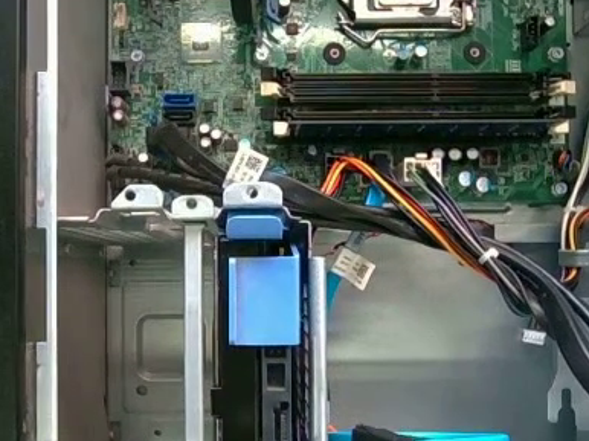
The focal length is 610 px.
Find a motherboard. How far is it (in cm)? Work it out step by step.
Pixel: (308, 26)
Edge pixels: (110, 48), (566, 48)
Size in the image = 566 - 110 = 456 px
Real size ≈ 24.3 cm
Depth = focal length · real size / size in the image = 610 · 24.3 / 456 = 32.5 cm
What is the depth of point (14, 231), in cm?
16.1
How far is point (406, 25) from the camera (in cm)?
31.9
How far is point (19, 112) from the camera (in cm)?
16.3
